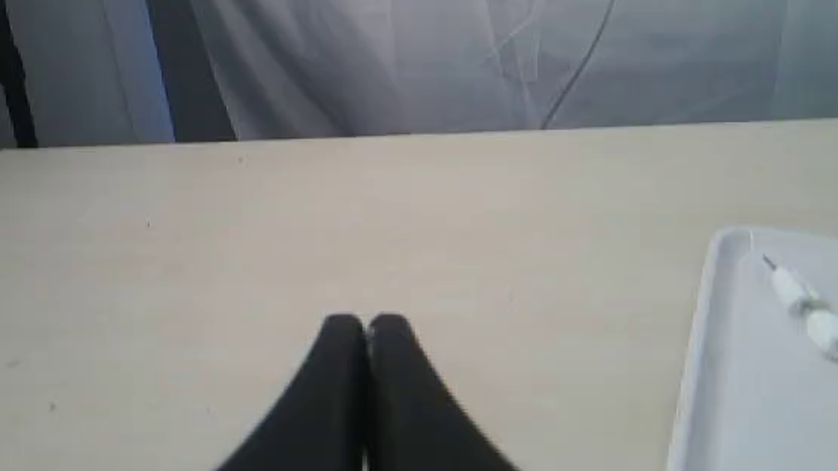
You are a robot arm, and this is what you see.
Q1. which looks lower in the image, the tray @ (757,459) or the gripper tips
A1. the tray @ (757,459)

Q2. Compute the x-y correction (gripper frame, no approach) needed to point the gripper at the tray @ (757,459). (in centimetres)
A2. 17.9 centimetres to the right, then 17.2 centimetres down

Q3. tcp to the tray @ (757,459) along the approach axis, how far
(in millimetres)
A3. ~172 millimetres

